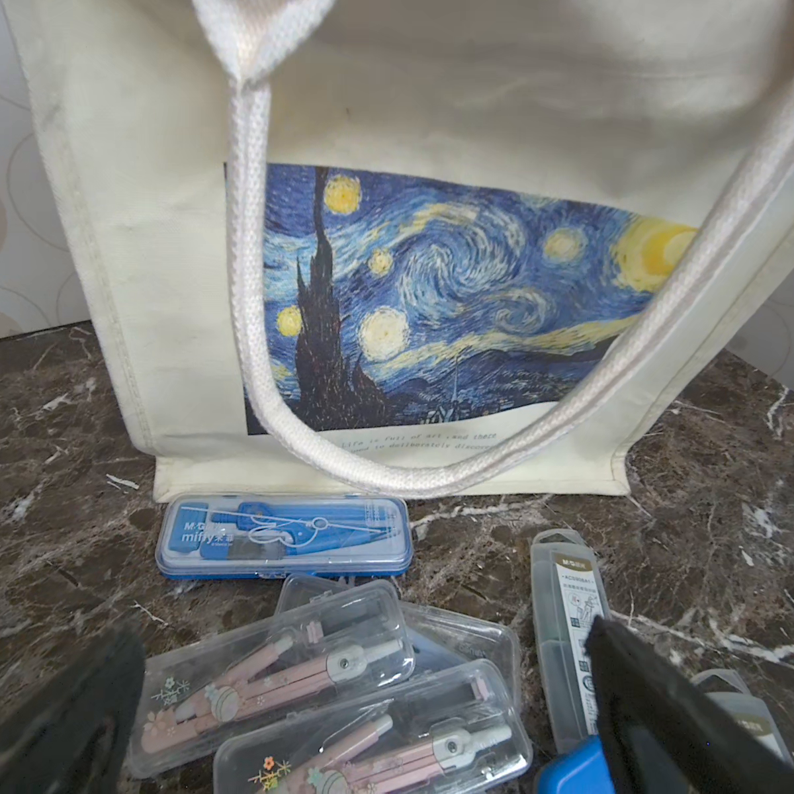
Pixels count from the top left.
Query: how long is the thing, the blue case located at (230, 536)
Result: 15.6cm.
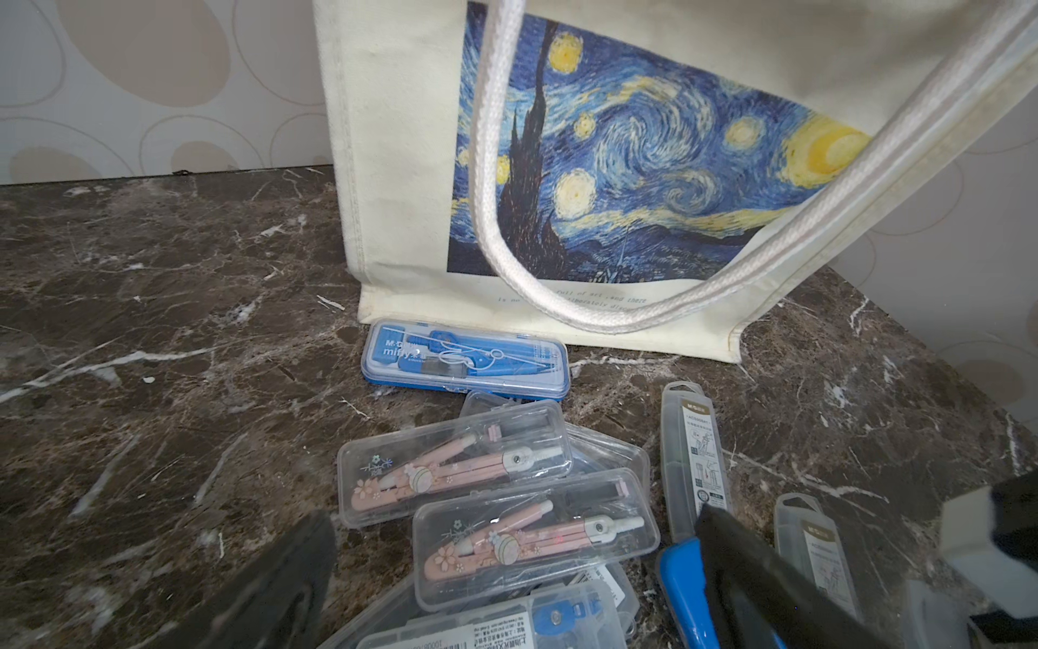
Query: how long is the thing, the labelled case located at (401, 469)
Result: 13.7cm.
